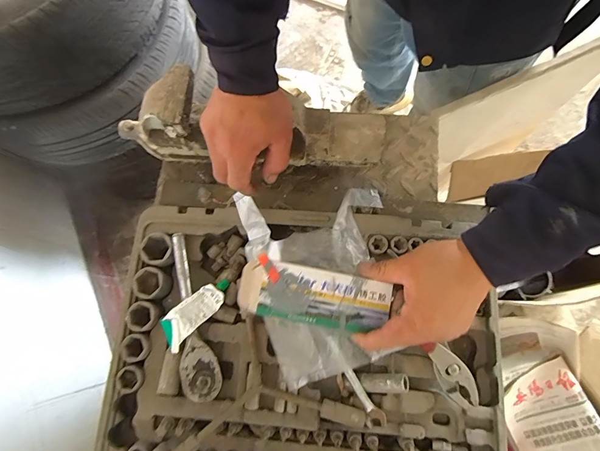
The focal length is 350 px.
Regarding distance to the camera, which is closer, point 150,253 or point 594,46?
point 150,253

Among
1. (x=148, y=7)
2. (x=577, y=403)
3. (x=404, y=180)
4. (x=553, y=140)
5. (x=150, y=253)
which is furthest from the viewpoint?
(x=553, y=140)

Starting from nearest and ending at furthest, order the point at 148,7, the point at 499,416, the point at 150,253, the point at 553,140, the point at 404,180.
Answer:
the point at 499,416 → the point at 150,253 → the point at 404,180 → the point at 148,7 → the point at 553,140

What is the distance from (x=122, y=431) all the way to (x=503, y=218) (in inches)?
19.77

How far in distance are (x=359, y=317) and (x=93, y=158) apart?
2.512 ft

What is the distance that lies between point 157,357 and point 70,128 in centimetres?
57.4

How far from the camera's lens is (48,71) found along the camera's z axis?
631 mm

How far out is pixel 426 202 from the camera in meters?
0.504

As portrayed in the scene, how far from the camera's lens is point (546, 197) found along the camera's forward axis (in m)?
0.317

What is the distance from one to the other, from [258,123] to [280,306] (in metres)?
0.194

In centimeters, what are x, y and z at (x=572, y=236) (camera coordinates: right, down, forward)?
(24.6, 1.0, 31.8)

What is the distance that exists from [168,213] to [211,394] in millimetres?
237

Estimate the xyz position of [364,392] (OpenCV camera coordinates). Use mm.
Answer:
(76, 195, 411)

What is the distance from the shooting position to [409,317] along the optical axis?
1.112 ft

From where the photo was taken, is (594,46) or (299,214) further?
(594,46)

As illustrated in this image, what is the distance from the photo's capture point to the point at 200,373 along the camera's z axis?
0.412m

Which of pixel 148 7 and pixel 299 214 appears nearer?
pixel 299 214

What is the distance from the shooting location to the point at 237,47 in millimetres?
324

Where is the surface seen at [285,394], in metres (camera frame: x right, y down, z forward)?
(-0.017, 0.197, 0.412)

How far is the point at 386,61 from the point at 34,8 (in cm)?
73.4

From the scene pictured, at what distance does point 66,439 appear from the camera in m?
0.739

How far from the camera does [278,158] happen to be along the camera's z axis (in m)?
0.390

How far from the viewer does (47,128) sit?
0.731 m
